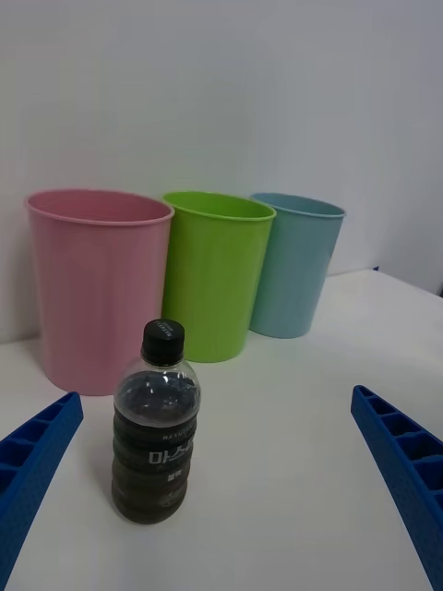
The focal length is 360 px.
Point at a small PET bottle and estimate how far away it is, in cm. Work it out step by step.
Pixel: (156, 428)
Edge pixels: (114, 415), (196, 428)
Size in pixels = √((196 - 114)² + (428 - 415)²) = 83 px
True size ≈ 6.5 cm
Distance from the camera = focal length × true size / size in pixels = 360 × 6.5 / 83 = 28.2 cm
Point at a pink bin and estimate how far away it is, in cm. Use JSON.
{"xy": [96, 286], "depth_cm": 38.5}
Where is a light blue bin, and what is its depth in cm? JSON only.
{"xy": [293, 265], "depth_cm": 57.8}
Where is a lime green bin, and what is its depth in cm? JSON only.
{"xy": [213, 273], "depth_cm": 48.2}
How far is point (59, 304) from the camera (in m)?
0.40
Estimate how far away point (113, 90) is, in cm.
46.7
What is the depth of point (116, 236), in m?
0.36
